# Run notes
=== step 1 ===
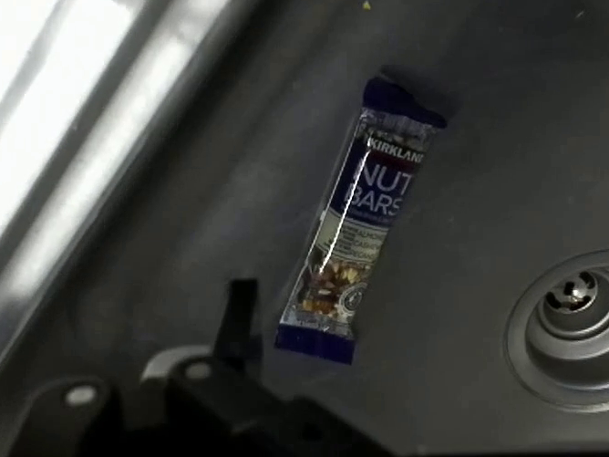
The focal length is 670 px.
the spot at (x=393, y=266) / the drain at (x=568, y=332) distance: 5.5 in
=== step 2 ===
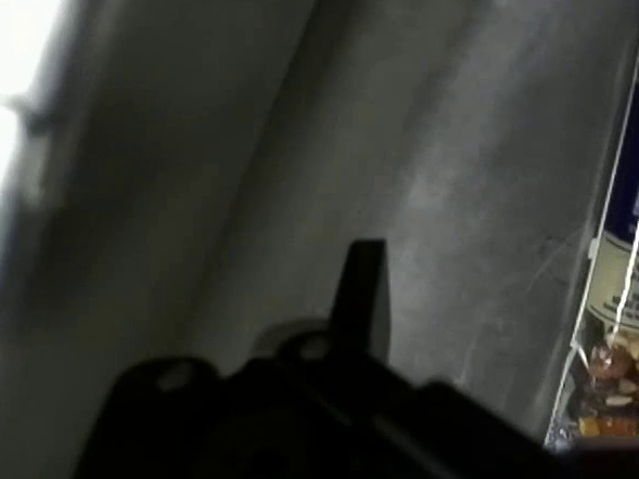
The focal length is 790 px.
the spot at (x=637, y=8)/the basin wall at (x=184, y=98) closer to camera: the basin wall at (x=184, y=98)
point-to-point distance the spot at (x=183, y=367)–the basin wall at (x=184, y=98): 1.7 in
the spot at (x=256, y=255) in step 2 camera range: 8.8 in
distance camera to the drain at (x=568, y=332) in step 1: 17.0 in
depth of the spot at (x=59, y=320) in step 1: 13.6 in
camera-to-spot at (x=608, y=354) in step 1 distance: 17.0 in
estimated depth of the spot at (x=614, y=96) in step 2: 7.6 in
